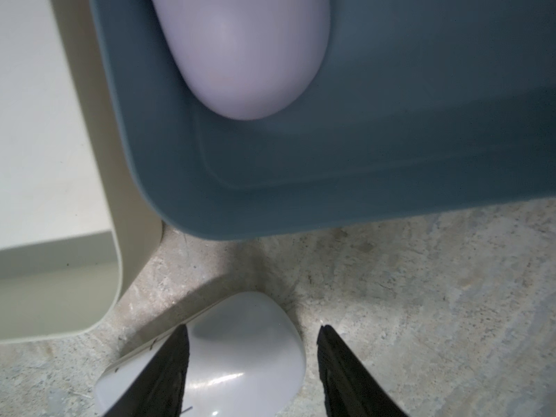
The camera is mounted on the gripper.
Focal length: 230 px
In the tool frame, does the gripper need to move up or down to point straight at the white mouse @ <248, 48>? up
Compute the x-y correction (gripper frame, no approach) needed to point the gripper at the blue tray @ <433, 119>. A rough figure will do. 3 inches to the right / 3 inches up
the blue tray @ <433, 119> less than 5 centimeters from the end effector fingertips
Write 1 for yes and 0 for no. 0
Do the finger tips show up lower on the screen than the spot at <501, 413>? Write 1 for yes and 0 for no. 0
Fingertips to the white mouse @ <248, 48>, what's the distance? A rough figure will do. 4 inches
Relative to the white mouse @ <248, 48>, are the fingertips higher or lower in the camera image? lower
